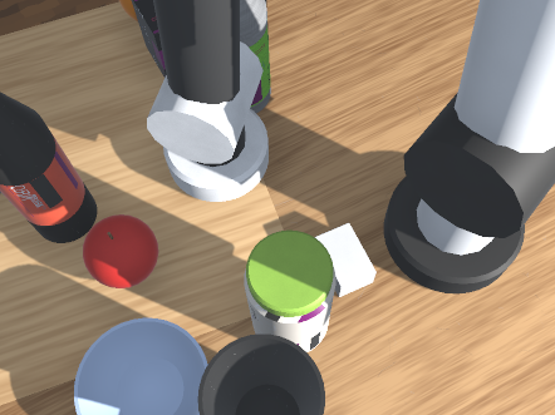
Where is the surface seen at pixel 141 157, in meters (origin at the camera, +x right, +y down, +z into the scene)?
(-0.135, -0.050, 0.624)

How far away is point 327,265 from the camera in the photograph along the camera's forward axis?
0.432 metres

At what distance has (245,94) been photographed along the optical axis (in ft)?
1.690

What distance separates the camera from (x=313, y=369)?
42.1cm

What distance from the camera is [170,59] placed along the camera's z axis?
0.452 m

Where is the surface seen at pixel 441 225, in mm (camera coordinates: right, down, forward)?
(131, 14, 504)

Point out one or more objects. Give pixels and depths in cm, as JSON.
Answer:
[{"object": "block", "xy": [348, 260], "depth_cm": 54.2}, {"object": "bottle", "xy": [11, 146], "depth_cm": 45.1}, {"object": "bowl", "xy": [140, 386], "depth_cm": 52.2}, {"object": "cup", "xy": [261, 399], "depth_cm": 51.6}]

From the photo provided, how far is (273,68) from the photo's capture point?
2.194 feet

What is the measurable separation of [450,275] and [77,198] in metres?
0.327

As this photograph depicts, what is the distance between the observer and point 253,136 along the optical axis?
59.1 centimetres

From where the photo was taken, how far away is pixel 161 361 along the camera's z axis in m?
0.531

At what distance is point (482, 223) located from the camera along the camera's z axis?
43.3cm
